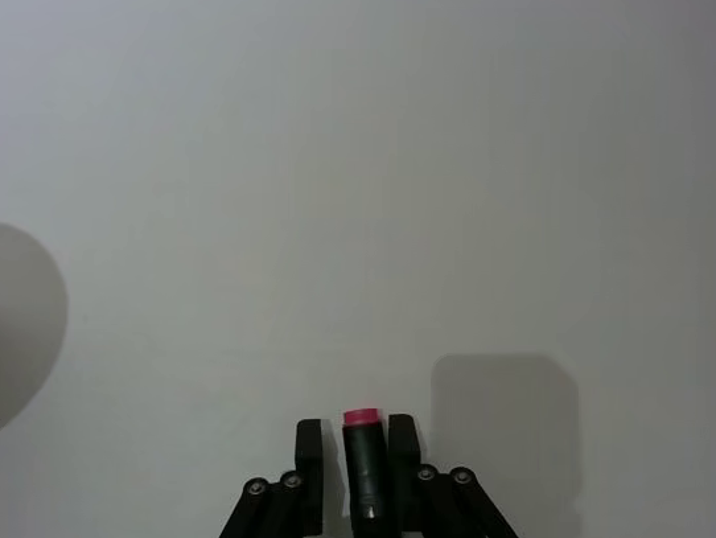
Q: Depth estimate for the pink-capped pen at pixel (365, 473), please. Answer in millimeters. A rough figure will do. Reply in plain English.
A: 151 mm.
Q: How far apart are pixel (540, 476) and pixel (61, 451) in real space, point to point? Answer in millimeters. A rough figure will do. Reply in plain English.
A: Roughly 176 mm in a straight line.
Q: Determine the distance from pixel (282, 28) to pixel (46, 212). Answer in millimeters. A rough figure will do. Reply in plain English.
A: ~134 mm
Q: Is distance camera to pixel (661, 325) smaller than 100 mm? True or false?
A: false
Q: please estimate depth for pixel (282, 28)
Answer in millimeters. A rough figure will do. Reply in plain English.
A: Pixel (282, 28) sits about 246 mm away.
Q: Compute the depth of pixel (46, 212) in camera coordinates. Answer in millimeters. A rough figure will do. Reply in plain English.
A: Looks like 214 mm.
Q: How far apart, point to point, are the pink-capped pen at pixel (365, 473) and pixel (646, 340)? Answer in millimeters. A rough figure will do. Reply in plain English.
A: About 127 mm.
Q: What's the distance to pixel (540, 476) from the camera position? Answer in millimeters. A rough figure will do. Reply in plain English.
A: Around 189 mm.
